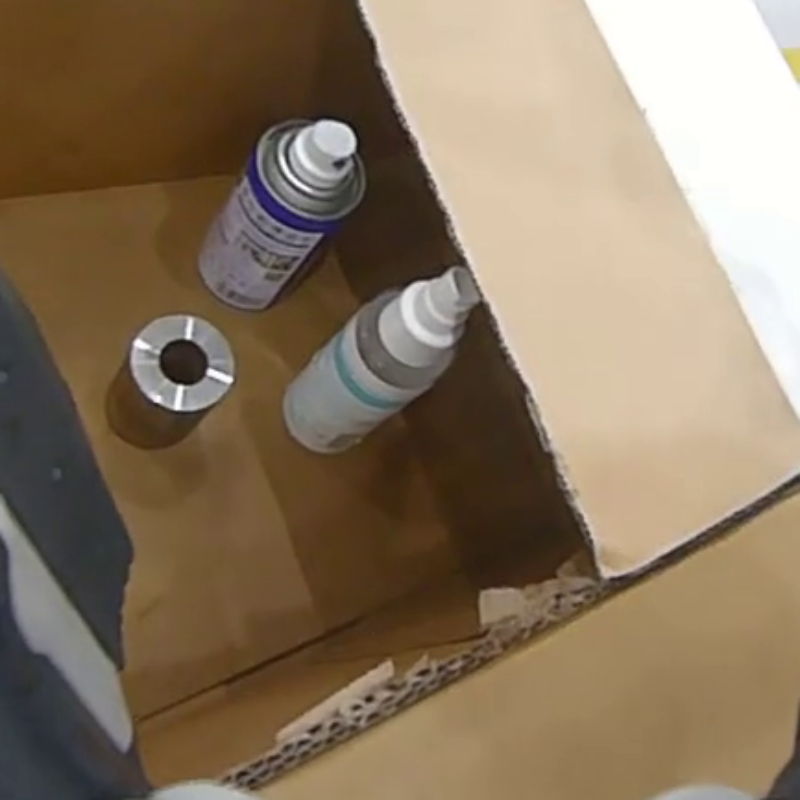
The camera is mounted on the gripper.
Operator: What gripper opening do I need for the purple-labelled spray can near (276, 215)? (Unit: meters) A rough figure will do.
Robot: Something like 0.04 m.
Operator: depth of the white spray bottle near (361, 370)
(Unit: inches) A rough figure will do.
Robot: I'd estimate 13 in.
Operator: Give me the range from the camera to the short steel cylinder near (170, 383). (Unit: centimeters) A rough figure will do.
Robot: 32 cm, roughly.
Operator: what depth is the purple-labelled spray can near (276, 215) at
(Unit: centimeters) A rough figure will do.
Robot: I'd estimate 34 cm.
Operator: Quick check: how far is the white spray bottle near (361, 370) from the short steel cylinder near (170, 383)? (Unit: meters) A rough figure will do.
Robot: They're about 0.07 m apart.
